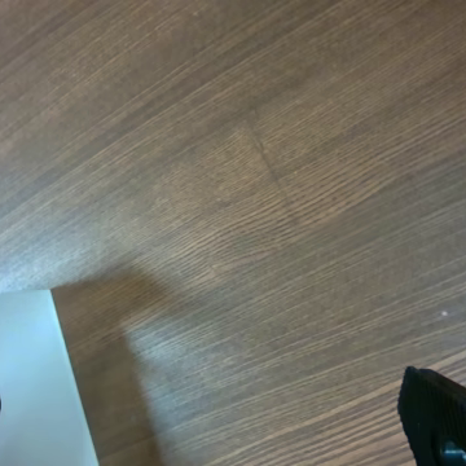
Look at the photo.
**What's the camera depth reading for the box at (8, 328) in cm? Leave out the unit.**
31

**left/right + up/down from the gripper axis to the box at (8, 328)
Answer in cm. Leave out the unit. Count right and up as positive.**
-15, -12

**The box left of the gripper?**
Yep

